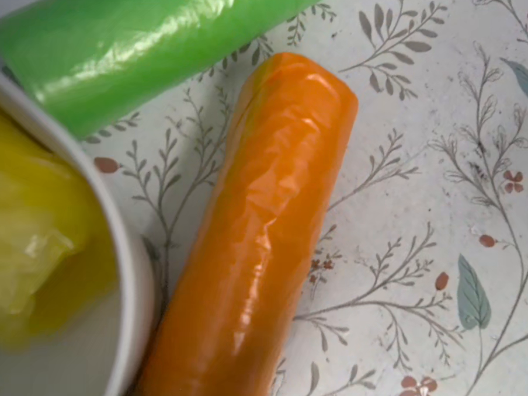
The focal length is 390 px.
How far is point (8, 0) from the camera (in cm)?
16.0
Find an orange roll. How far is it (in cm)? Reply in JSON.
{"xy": [226, 322], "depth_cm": 12.0}
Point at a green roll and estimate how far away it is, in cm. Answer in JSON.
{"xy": [117, 38], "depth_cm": 13.1}
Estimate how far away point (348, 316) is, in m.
0.171
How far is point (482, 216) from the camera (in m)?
0.190
